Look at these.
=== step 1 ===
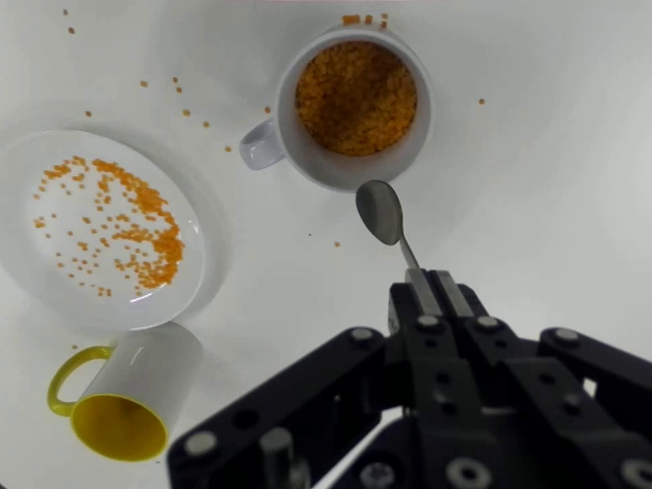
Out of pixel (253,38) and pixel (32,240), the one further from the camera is pixel (32,240).
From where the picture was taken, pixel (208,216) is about 407 millimetres away.
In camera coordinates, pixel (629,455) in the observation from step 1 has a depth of 76 millimetres.
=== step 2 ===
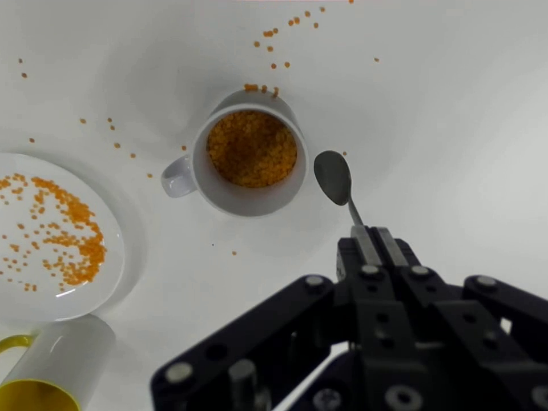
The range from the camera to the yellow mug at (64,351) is 430 millimetres.
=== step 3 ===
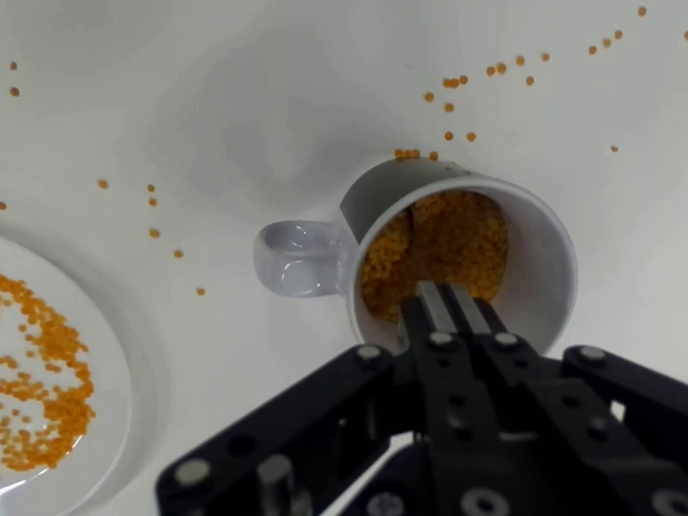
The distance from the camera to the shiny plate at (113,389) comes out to 303 millimetres.
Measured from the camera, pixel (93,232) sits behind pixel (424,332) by 136 millimetres.
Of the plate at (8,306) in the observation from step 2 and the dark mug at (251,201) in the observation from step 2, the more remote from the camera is the plate.
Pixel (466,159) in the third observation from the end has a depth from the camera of 368 millimetres.
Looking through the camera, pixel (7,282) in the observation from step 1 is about 454 millimetres away.
